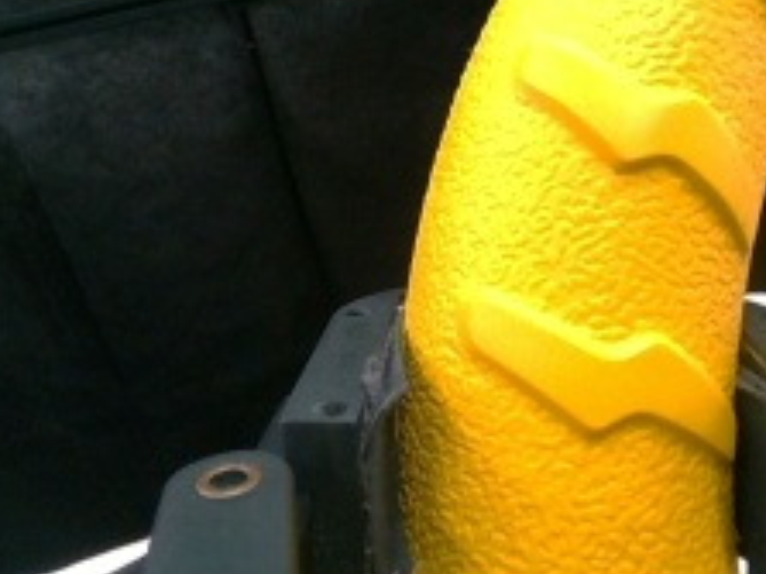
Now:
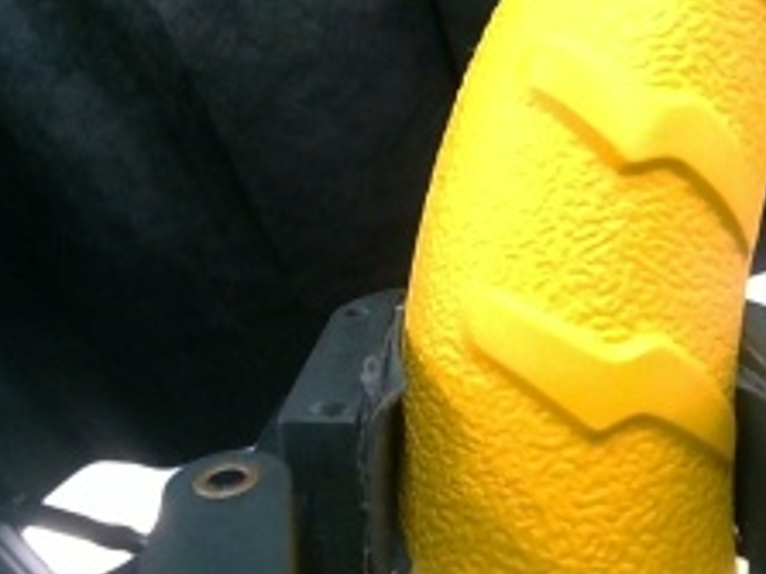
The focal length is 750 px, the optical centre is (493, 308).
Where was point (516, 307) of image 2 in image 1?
moved
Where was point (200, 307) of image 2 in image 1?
[28, 416]
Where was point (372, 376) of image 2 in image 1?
on the gripper
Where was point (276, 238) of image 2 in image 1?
[115, 346]
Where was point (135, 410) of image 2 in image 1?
out of view
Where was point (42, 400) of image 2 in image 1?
out of view
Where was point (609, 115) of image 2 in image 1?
moved
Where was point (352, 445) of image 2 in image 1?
on the gripper
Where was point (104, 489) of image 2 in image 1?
out of view
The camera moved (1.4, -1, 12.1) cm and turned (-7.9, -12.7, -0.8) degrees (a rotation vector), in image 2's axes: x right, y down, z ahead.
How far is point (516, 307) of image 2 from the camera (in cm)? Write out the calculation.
Same point in image 1: it moved, so can't triangulate
Estimated depth ≈ 7.6 cm
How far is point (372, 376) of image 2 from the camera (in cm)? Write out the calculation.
Same point in image 1: it moves with the camera, so can't triangulate
Estimated depth ≈ 8.2 cm
